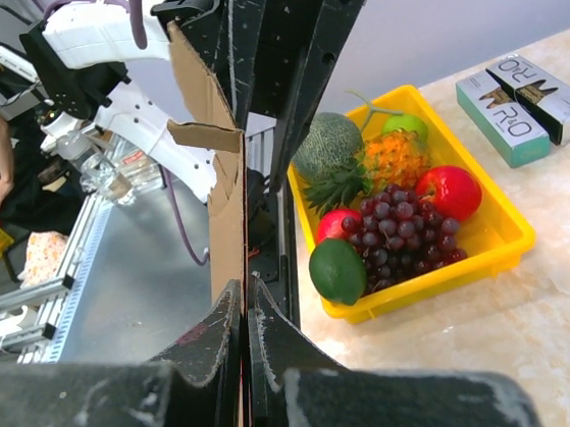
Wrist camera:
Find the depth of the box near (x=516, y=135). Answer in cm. 53.7 cm
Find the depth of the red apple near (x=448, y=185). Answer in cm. 48.9 cm
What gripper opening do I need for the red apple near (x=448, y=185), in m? 0.076 m
